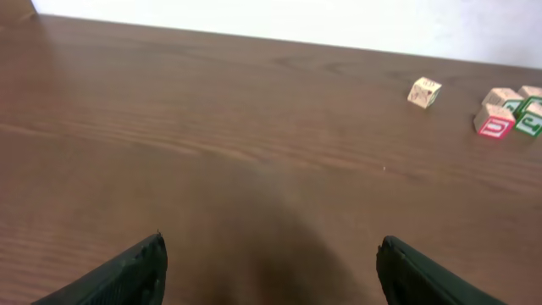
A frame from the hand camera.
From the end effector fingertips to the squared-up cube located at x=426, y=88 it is 14.9 inches.
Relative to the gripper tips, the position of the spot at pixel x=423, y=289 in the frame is lower.
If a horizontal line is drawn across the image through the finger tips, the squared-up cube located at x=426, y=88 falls above it.
